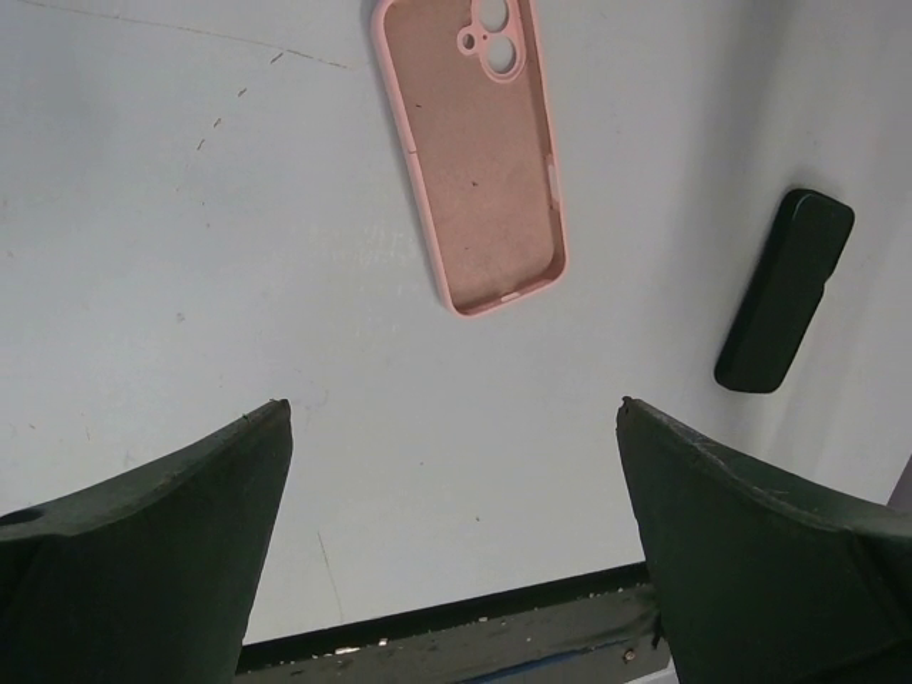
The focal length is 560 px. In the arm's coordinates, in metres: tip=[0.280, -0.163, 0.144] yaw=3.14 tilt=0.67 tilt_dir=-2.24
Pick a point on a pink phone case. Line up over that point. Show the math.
Pink phone case: pixel (473, 121)
Going straight down, the gripper lands at: (329, 284)
Error right in the picture ≈ 0.075 m
Error up in the picture ≈ 0.070 m
Picture right, in the arm's axes = (cos(yaw), sin(yaw)) = (cos(3.14), sin(3.14)) = (-1.000, 0.002)
Picture up, in the arm's axes = (-sin(yaw), cos(yaw)) = (-0.002, -1.000)
Move = error right × picture right + error up × picture up = 0.075 × (-1.000, 0.002) + 0.070 × (-0.002, -1.000) = (-0.075, -0.070) m
Goal = tip + move = (0.280, -0.163) + (-0.075, -0.070) = (0.205, -0.233) m
Distance to move = √((-0.075)² + (-0.070)²) = 0.103 m
Lined up before the move (within 0.02 m)? 0.103 ≥ 0.02, so no
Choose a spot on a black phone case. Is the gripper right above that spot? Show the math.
Black phone case: pixel (812, 227)
Going straight down, the gripper lands at: (329, 284)
Error right in the picture ≈ 0.339 m
Error up in the picture ≈ 0.001 m
Picture right, in the arm's axes = (cos(yaw), sin(yaw)) = (cos(3.14), sin(3.14)) = (-1.000, 0.002)
Picture up, in the arm's axes = (-sin(yaw), cos(yaw)) = (-0.002, -1.000)
Move = error right × picture right + error up × picture up = 0.339 × (-1.000, 0.002) + 0.001 × (-0.002, -1.000) = (-0.339, 0.000) m
Goal = tip + move = (0.280, -0.163) + (-0.339, 0.000) = (-0.059, -0.163) m
Distance to move = √((-0.339)² + 0.000²) = 0.339 m
Lined up (within 0.02 m)? 0.339 ≥ 0.02, so no
